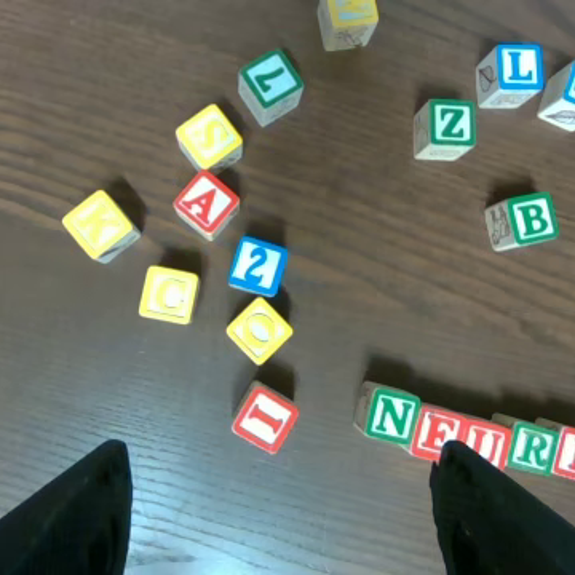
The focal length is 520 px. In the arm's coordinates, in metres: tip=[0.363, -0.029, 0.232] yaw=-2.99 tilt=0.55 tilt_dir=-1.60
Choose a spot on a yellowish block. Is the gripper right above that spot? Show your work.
Yellowish block: pixel (208, 138)
Going straight down, the gripper lands at: (234, 371)
Error right in the image ≈ -0.019 m
Error up in the image ≈ 0.140 m
Image right, in the arm's axes = (cos(yaw), sin(yaw)) = (cos(-2.99), sin(-2.99)) = (-0.989, -0.151)
Image up, in the arm's axes = (-sin(yaw), cos(yaw)) = (0.151, -0.989)
Move = error right × image right + error up × image up = -0.019 × (-0.989, -0.151) + 0.140 × (0.151, -0.989) = (0.040, -0.136) m
Target = tip + move = (0.363, -0.029) + (0.040, -0.136) = (0.403, -0.165) m
Length of the move = √(0.040² + (-0.136)²) = 0.142 m
Lined up (within 0.02 m)? 0.142 ≥ 0.02, so no
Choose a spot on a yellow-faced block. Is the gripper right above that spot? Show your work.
Yellow-faced block: pixel (259, 329)
Going straight down, the gripper lands at: (234, 371)
Error right in the image ≈ 0.013 m
Error up in the image ≈ 0.026 m
Image right, in the arm's axes = (cos(yaw), sin(yaw)) = (cos(-2.99), sin(-2.99)) = (-0.989, -0.151)
Image up, in the arm's axes = (-sin(yaw), cos(yaw)) = (0.151, -0.989)
Move = error right × image right + error up × image up = 0.013 × (-0.989, -0.151) + 0.026 × (0.151, -0.989) = (-0.009, -0.028) m
Target = tip + move = (0.363, -0.029) + (-0.009, -0.028) = (0.354, -0.057) m
Length of the move = √((-0.009)² + (-0.028)²) = 0.029 m
Lined up (within 0.02 m)? 0.029 ≥ 0.02, so no
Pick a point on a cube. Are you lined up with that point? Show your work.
Cube: pixel (446, 118)
Going straight down, the gripper lands at: (234, 371)
Error right in the image ≈ 0.128 m
Error up in the image ≈ 0.158 m
Image right, in the arm's axes = (cos(yaw), sin(yaw)) = (cos(-2.99), sin(-2.99)) = (-0.989, -0.151)
Image up, in the arm's axes = (-sin(yaw), cos(yaw)) = (0.151, -0.989)
Move = error right × image right + error up × image up = 0.128 × (-0.989, -0.151) + 0.158 × (0.151, -0.989) = (-0.103, -0.176) m
Target = tip + move = (0.363, -0.029) + (-0.103, -0.176) = (0.260, -0.205) m
Length of the move = √((-0.103)² + (-0.176)²) = 0.204 m
Lined up (within 0.02 m)? 0.204 ≥ 0.02, so no
